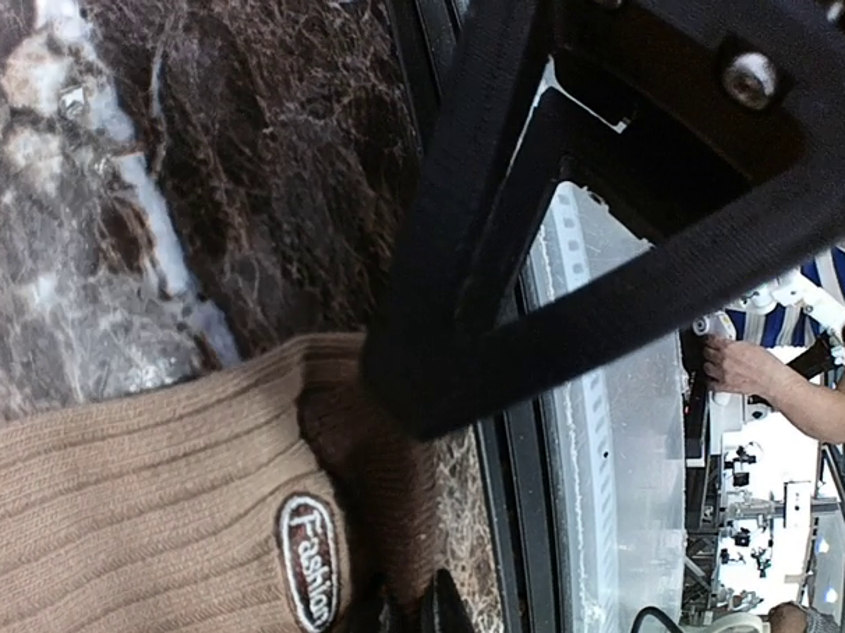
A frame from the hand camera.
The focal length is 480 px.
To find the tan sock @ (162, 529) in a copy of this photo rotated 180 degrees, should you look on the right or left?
right
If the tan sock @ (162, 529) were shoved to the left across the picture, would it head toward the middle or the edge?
the edge
